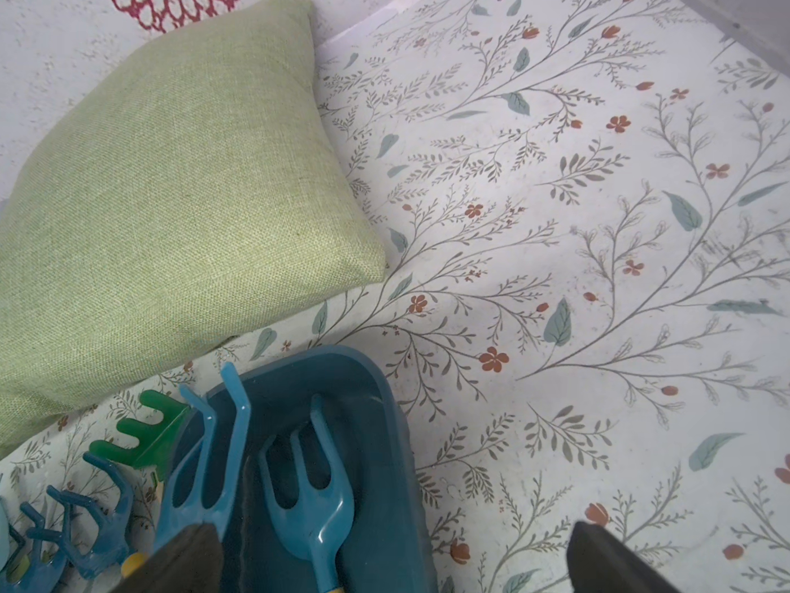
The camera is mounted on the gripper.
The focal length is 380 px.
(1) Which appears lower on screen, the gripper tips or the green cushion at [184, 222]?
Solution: The gripper tips.
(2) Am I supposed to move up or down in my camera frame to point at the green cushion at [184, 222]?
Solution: Up.
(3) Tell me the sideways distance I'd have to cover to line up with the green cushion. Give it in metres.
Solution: Left: 0.148 m.
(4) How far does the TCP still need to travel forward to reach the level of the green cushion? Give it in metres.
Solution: Approximately 0.206 m.
